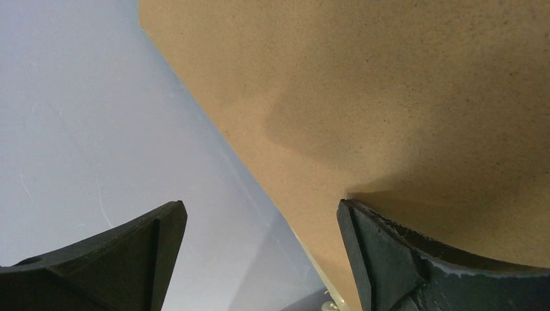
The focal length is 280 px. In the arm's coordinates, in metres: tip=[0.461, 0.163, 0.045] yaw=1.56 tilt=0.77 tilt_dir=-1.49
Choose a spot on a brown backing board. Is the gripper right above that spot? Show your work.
Brown backing board: at (373, 100)
Going straight down, the gripper lands at: (301, 173)
Gap right in the picture ~ 0.027 m
Gap up in the picture ~ 0.069 m
Picture right, in the arm's axes = (cos(yaw), sin(yaw)) = (cos(1.56), sin(1.56)) = (0.011, 1.000)
Picture up, in the arm's axes = (-sin(yaw), cos(yaw)) = (-1.000, 0.011)
Move = gap right * picture right + gap up * picture up = 0.027 * (0.011, 1.000) + 0.069 * (-1.000, 0.011) = (-0.069, 0.028) m
Goal = tip + move = (0.461, 0.163) + (-0.069, 0.028) = (0.392, 0.191) m
Distance to move = sqrt((-0.069)**2 + 0.028**2) = 0.074 m
Lined up (within 0.02 m)? 0.074 >= 0.02, so no
